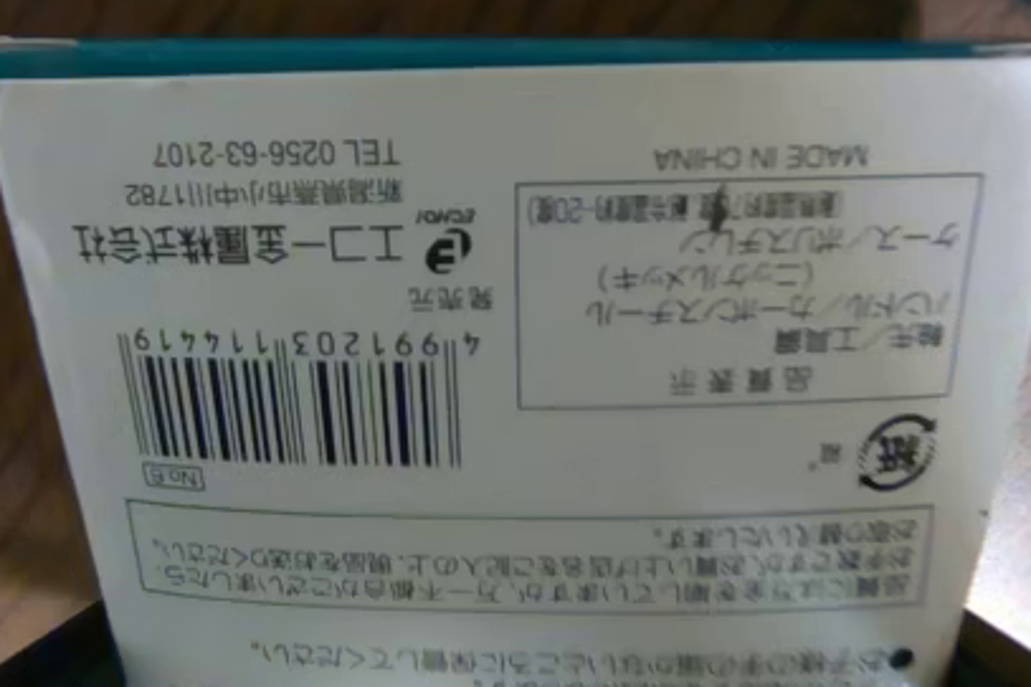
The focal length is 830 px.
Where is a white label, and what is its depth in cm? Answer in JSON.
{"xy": [533, 348], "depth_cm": 6.0}
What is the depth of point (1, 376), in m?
0.09
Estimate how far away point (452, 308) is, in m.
0.06
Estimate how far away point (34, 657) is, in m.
0.07
